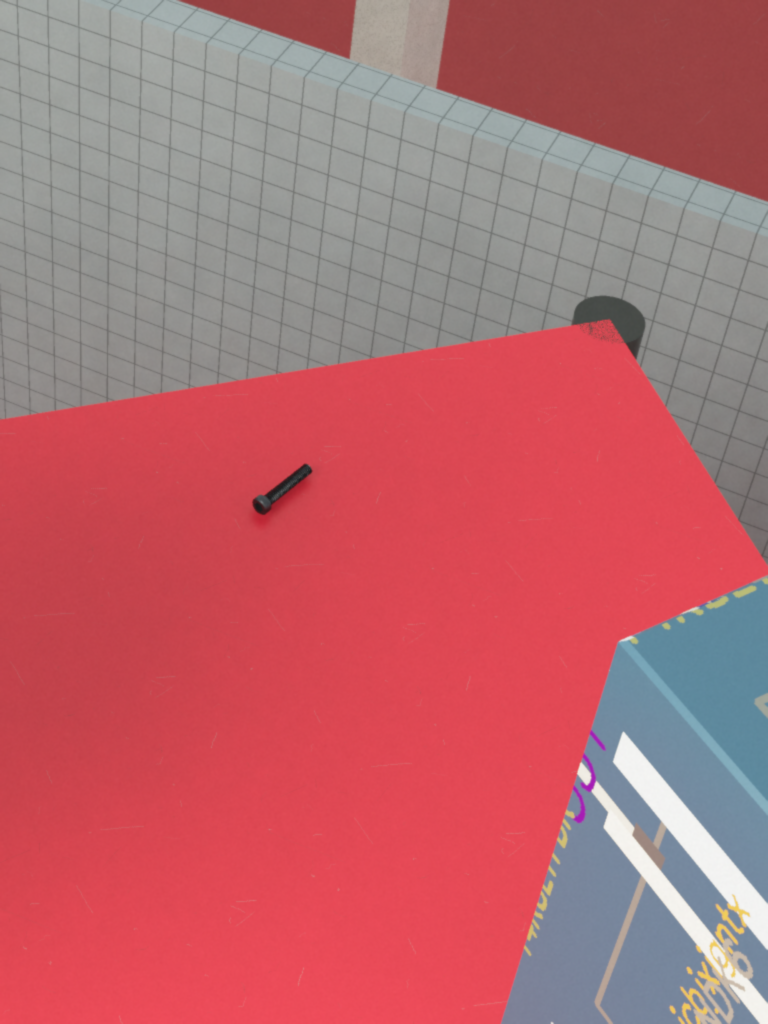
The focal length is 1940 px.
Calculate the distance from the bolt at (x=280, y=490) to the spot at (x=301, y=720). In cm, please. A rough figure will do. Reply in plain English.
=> Just about 7 centimeters.
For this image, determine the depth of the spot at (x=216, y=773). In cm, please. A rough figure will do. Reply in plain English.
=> 41 centimeters or so.
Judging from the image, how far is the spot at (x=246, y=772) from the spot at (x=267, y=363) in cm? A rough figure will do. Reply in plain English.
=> Estimated: 44 centimeters.
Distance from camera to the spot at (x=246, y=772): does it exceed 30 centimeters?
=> yes
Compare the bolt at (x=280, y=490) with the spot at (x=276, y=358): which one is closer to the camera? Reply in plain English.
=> Pretty sure it's the bolt at (x=280, y=490).
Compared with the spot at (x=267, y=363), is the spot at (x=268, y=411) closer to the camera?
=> yes
